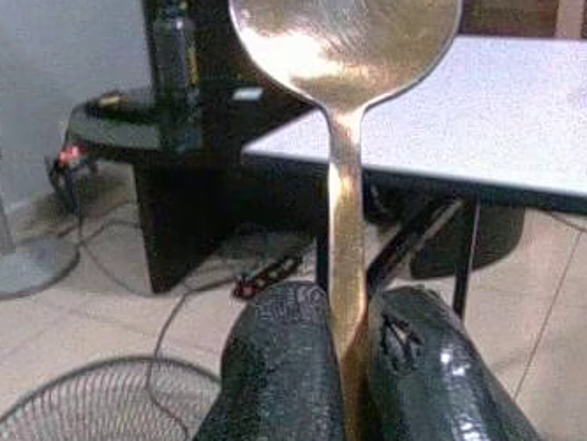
the surface at (473, 381) camera depth: 7.1 centimeters
farther one between the surface at (113, 399) and the surface at (332, 320): The surface at (113, 399)
the surface at (289, 2) → the surface at (332, 320) length: 6.1 centimeters
